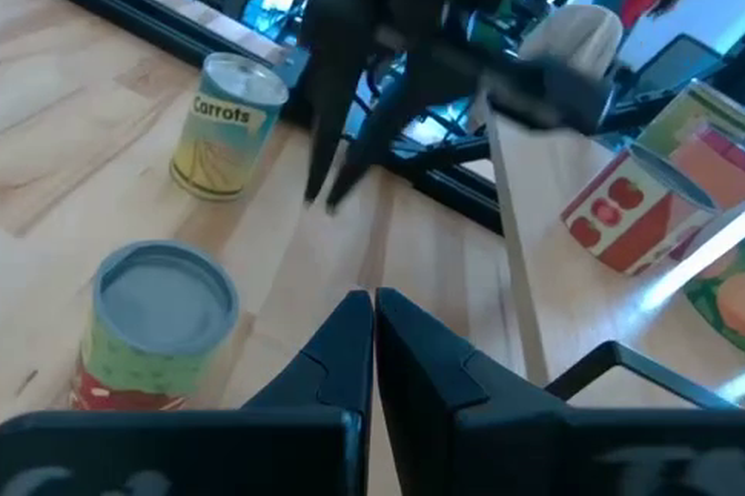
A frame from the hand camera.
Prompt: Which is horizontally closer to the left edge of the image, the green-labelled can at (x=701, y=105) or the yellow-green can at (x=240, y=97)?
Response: the yellow-green can

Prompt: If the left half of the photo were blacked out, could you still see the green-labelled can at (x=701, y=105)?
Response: yes

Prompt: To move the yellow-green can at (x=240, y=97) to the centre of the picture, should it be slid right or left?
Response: right

